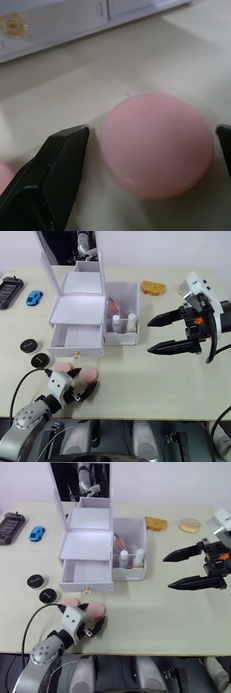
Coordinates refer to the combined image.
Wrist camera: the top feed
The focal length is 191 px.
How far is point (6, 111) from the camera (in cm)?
10.6
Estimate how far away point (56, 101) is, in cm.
11.2
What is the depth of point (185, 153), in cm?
8.1
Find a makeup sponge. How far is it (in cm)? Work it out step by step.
Location: (158, 144)
Endpoints: (109, 168), (205, 120)
Apparent span = sqrt((205 - 109)**2 + (168 - 120)**2) = 107 px
Physical span ~ 4.8 cm
Distance = focal length * physical span / apparent span = 191 * 4.8 / 107 = 8.6 cm
